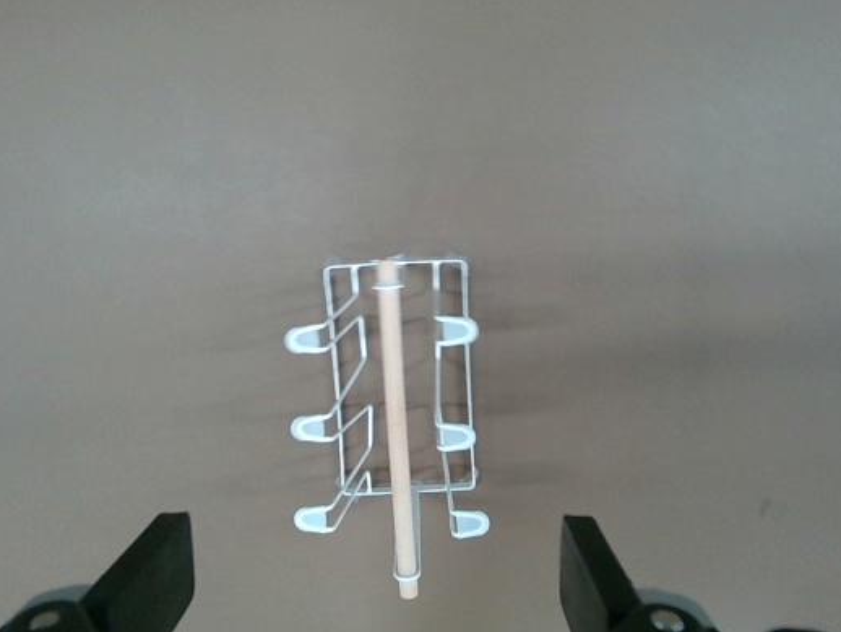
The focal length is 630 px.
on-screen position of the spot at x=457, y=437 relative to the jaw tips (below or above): Above.
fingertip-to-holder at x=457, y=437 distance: 30.1 centimetres.
